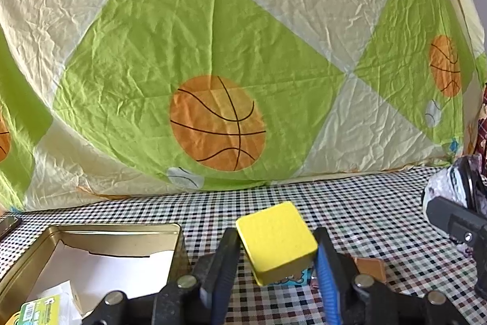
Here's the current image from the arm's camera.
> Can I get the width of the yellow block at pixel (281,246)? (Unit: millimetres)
The width across the yellow block at pixel (281,246) works out to 29 mm.
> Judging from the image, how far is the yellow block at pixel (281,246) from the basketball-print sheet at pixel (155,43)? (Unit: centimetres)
The vector from the yellow block at pixel (281,246) to the basketball-print sheet at pixel (155,43) has a length of 35.9 cm.
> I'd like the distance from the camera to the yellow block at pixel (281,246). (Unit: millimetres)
The depth of the yellow block at pixel (281,246) is 102 mm.
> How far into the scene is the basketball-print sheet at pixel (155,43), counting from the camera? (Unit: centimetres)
In this image, the depth of the basketball-print sheet at pixel (155,43) is roughly 31.0 cm.
